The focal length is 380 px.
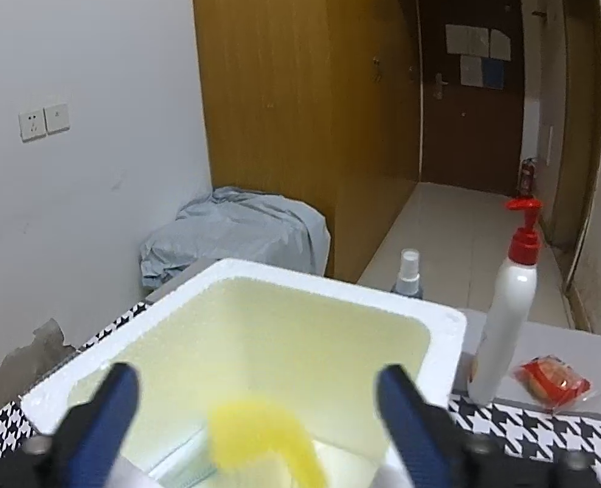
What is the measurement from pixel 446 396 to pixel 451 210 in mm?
3126

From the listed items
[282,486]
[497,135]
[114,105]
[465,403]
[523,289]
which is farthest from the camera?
[497,135]

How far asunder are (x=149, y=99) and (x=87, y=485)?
56.10 inches

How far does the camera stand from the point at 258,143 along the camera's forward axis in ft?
4.942

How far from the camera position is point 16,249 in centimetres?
86.5

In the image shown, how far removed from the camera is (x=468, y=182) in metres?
3.550

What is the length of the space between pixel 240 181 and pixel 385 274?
981 mm

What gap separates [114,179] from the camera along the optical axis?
1.174 meters

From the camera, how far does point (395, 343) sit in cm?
20.6

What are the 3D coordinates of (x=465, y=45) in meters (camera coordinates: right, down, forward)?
(1.637, -1.923, 2.993)

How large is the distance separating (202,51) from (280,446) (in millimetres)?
1580

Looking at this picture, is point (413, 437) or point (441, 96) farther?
point (441, 96)

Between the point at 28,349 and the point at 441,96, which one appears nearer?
the point at 28,349

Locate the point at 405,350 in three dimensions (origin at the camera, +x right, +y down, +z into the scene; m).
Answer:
(0.061, 0.060, 0.202)

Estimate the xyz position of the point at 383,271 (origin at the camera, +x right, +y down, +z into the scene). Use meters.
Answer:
(0.480, 0.155, 2.112)

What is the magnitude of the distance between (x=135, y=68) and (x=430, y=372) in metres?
1.376

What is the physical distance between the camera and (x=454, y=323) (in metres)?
0.192

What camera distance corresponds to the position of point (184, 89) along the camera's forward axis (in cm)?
140.4

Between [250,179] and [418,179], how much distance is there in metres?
2.552

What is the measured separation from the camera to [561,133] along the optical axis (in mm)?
2157

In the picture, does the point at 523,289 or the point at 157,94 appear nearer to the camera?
the point at 523,289

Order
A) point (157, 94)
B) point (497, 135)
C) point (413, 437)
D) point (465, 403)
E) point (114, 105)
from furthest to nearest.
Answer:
point (497, 135) → point (157, 94) → point (114, 105) → point (465, 403) → point (413, 437)

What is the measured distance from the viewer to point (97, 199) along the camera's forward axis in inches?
44.15
